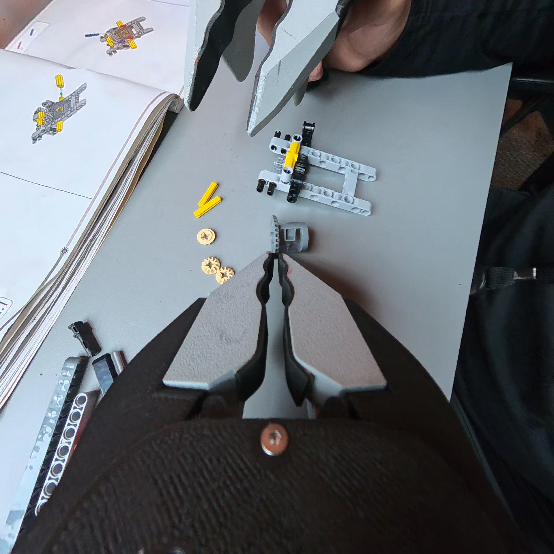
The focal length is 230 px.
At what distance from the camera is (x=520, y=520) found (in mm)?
209

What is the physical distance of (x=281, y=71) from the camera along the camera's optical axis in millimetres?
112

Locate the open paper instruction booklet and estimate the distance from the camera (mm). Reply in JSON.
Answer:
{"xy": [60, 150], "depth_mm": 185}

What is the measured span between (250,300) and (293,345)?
0.092 feet

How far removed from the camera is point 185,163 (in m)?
0.191

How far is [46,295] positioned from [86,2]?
0.328 metres

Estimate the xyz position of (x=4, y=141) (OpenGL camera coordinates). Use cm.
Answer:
(-22.1, 11.0, -18.8)

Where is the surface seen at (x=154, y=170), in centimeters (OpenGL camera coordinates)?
(-10.0, 8.7, -18.9)

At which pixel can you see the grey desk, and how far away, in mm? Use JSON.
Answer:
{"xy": [404, 120], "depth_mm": 207}

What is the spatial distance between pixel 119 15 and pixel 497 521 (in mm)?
430

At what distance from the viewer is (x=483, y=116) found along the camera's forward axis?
0.209 metres

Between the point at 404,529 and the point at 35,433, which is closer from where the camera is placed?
the point at 404,529

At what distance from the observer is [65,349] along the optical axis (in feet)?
0.478

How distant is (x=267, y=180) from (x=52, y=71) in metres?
0.224

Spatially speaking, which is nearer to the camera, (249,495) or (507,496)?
(249,495)

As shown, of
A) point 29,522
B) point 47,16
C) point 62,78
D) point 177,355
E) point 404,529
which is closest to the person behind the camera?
point 404,529

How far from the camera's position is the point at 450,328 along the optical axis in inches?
6.00

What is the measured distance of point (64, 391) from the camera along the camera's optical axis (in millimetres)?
132

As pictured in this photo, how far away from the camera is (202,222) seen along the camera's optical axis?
0.573 ft
